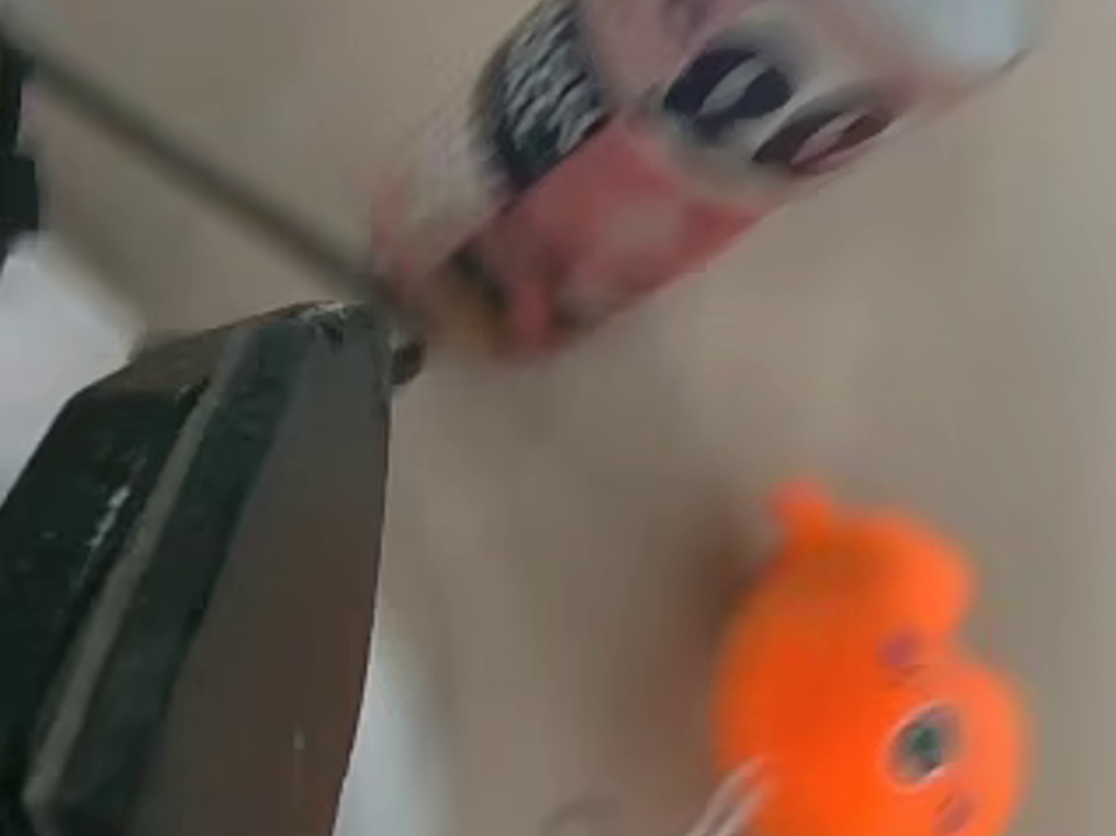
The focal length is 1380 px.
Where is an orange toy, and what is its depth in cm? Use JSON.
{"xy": [883, 743], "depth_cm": 30.3}
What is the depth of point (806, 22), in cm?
24.2
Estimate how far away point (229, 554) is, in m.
0.064
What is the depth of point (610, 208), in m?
0.282
